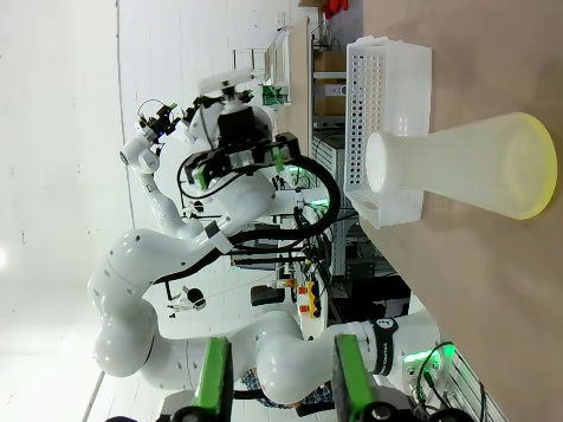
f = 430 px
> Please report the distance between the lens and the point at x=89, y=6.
That's 3614 millimetres.
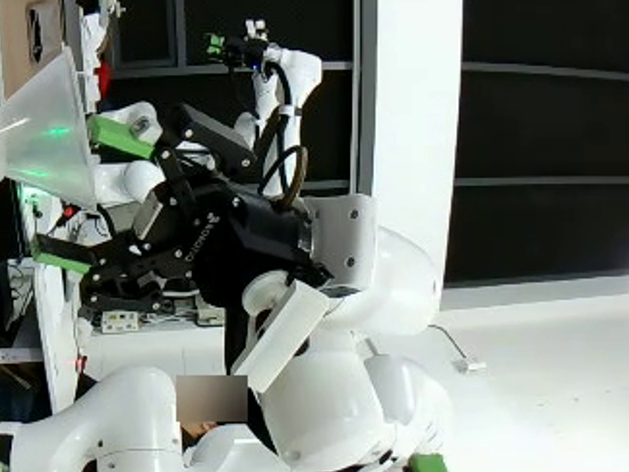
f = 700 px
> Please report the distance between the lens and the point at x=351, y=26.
That's 4792 millimetres.
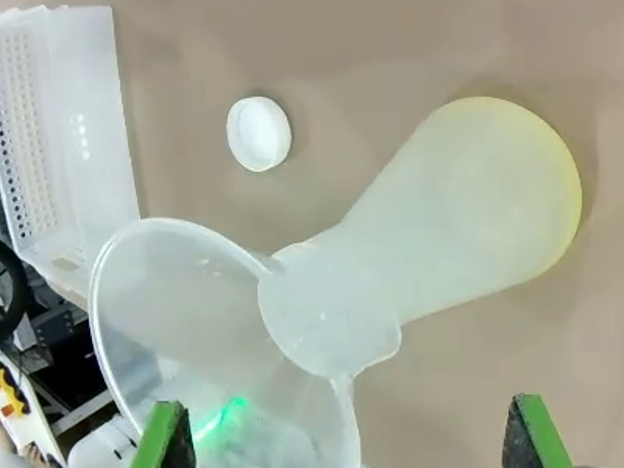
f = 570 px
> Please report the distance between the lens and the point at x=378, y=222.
That's 200 millimetres.
